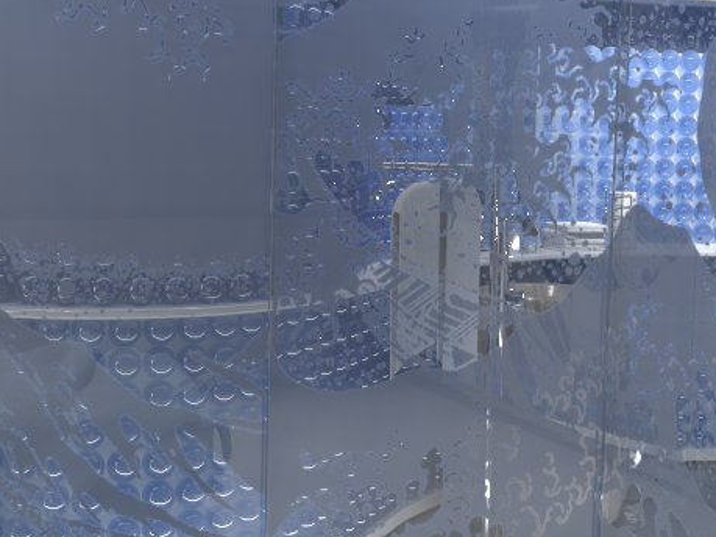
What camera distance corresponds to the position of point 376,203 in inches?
146

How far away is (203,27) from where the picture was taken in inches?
138

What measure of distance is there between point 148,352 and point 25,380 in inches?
12.0

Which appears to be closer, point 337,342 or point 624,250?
point 337,342

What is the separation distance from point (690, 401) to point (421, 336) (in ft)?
3.14

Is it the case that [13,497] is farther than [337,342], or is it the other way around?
[337,342]

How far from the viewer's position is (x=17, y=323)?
11.1 feet

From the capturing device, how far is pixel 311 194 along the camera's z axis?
3639 mm

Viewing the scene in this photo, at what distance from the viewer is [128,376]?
3.52 meters

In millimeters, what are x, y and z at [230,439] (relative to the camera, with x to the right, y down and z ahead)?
(-330, 444, 3649)

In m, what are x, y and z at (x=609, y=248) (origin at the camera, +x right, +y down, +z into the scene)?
(0.74, -0.06, 4.05)

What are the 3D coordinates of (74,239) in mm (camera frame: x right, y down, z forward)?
(-685, -71, 3425)

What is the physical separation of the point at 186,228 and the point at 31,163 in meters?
0.41

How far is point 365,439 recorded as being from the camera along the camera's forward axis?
3.79 m

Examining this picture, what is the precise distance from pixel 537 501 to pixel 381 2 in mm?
1513

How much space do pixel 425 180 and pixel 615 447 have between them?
3.38 ft

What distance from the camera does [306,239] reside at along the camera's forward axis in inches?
144

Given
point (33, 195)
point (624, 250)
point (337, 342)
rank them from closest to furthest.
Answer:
point (33, 195) → point (337, 342) → point (624, 250)

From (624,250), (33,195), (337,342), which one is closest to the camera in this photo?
(33,195)

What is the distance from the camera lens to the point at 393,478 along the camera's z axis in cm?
383

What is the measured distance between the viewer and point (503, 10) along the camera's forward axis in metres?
3.81

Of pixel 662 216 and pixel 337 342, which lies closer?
pixel 337 342

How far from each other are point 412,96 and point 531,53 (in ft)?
1.28
